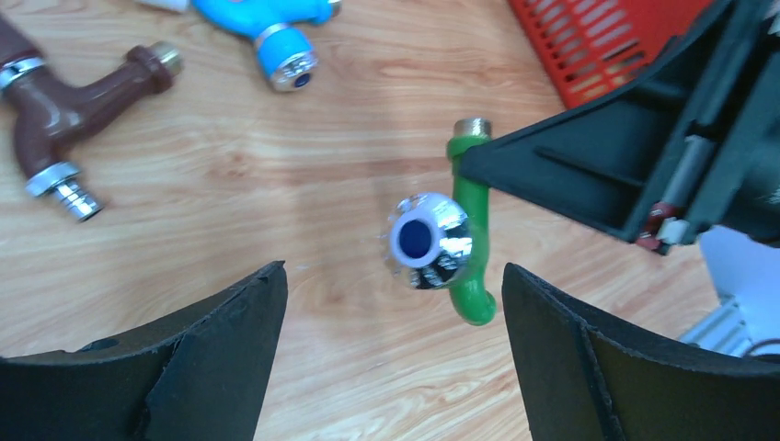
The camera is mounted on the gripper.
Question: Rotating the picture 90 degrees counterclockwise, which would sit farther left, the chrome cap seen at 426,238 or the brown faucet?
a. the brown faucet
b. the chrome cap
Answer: a

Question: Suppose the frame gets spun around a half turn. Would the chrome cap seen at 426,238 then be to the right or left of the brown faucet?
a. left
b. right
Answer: a

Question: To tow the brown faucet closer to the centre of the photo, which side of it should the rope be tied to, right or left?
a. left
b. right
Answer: b

